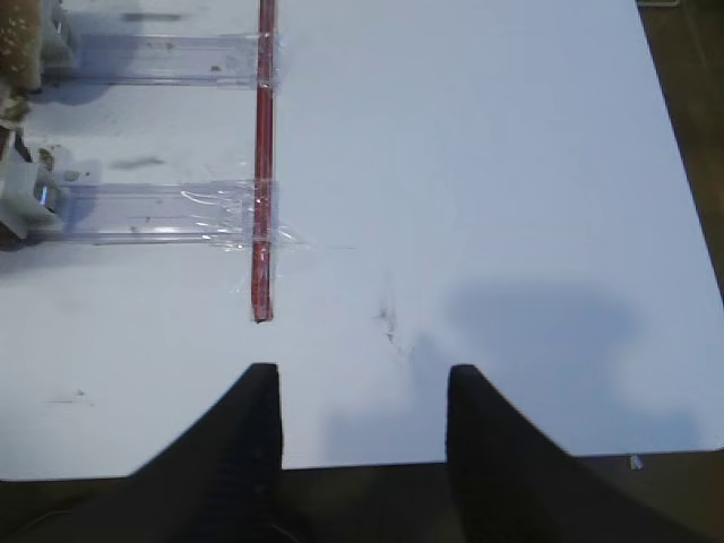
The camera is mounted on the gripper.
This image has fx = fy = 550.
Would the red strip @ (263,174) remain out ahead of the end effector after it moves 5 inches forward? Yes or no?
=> Yes
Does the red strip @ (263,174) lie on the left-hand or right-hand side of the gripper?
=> left
